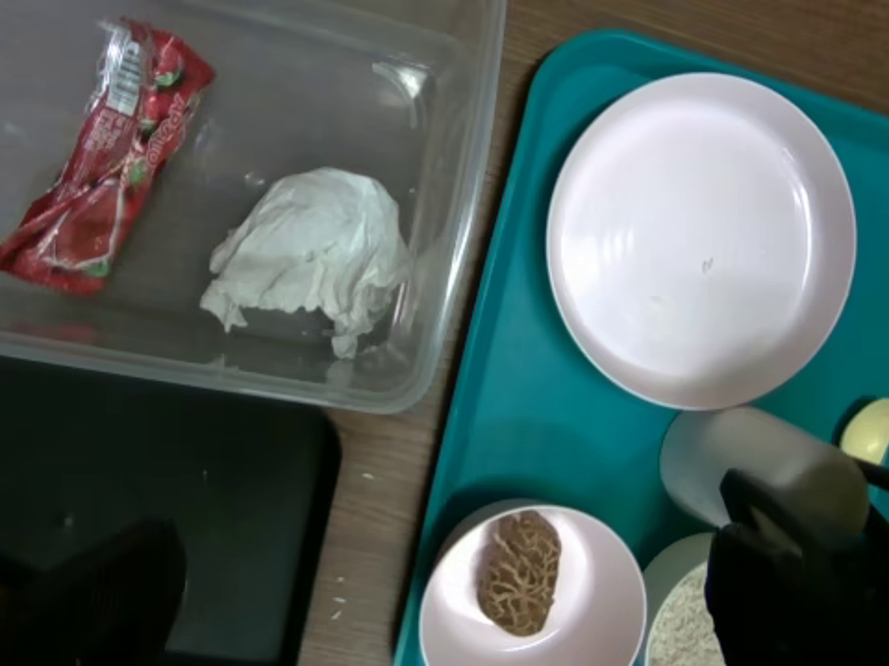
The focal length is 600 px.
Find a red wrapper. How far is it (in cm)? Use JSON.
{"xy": [62, 248], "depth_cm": 28.4}
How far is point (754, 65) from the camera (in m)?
0.36
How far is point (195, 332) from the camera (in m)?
0.31
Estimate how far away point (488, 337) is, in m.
0.34
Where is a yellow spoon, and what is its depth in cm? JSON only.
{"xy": [867, 433], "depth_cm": 36.7}
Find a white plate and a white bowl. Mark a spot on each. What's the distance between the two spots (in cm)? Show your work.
White plate: at (702, 241), depth ~ 35.4 cm
White bowl: at (591, 635), depth ~ 33.5 cm
Gap across the image ~ 23.4 cm
Depth gap = 35.4 - 33.5 = 1.9 cm
Distance = sqrt(gap across the image**2 + depth gap**2) = sqrt(23.4**2 + 1.9**2) = 23.5 cm
